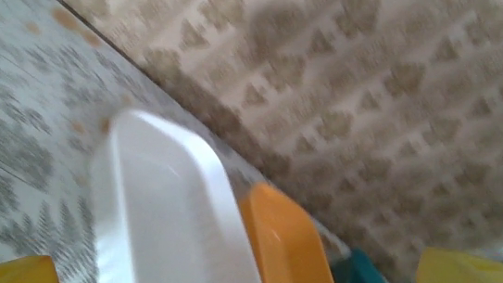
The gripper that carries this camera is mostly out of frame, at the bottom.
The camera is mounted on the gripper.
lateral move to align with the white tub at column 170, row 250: 6.6 cm left
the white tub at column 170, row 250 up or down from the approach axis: down
